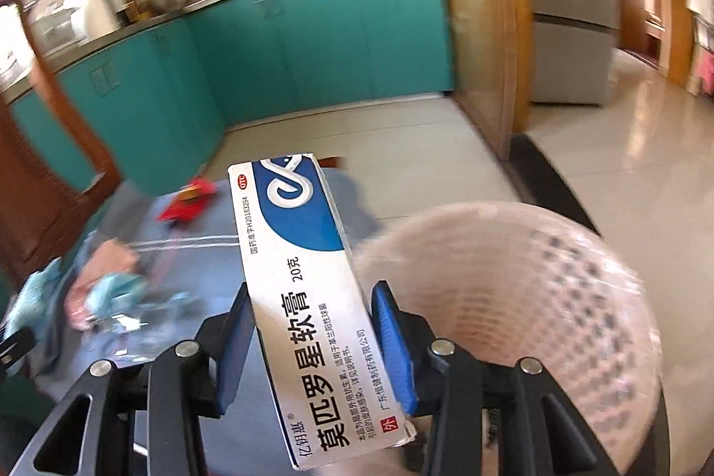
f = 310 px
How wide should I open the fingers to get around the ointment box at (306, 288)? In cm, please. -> about 3.9 cm
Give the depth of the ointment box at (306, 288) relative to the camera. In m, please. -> about 0.108 m
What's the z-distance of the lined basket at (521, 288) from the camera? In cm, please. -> about 27.2 cm
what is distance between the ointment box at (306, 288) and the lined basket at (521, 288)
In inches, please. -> about 11.1 in
